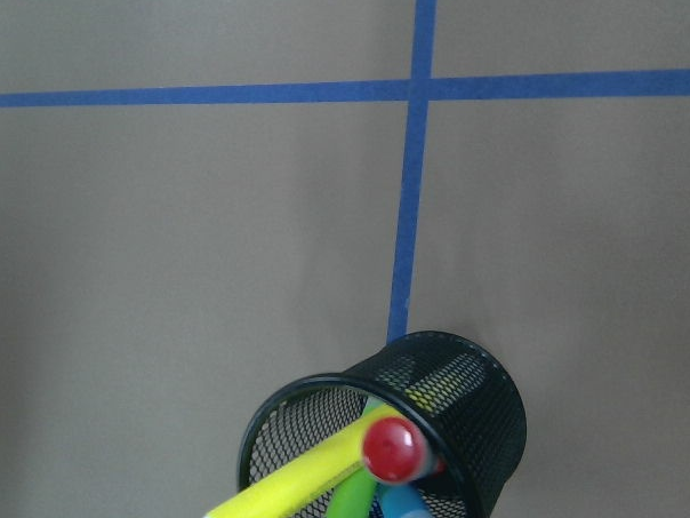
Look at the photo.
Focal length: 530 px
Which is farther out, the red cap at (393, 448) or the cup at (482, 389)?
The cup.
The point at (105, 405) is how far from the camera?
Roughly 37.1 cm.
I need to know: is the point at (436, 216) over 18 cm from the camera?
Yes.
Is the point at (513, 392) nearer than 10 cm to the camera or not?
No.
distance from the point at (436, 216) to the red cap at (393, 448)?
Roughly 11.3 cm.
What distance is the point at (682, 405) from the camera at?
Roughly 20.8 cm.
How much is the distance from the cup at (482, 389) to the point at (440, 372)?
Roughly 2.2 cm.
